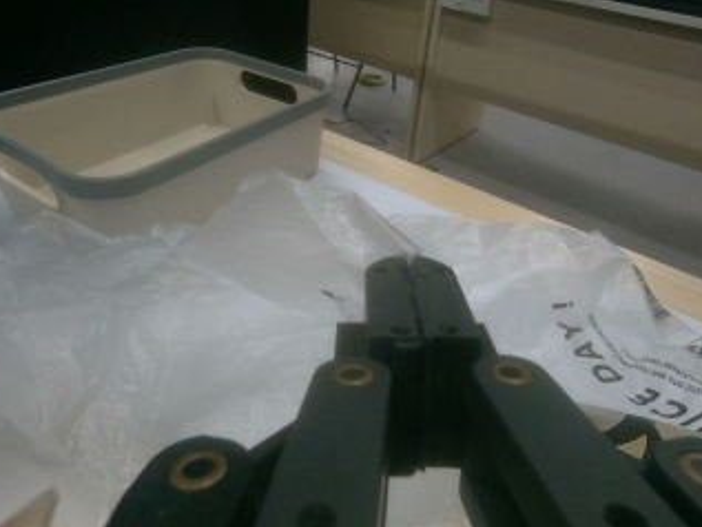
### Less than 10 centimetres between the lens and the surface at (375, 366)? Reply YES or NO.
YES

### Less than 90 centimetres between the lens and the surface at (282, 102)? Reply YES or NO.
YES

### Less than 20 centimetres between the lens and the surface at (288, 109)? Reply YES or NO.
NO

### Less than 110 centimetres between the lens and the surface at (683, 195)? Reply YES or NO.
NO

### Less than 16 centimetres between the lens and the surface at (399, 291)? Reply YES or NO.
YES

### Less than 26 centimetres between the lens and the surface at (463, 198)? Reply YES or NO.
NO

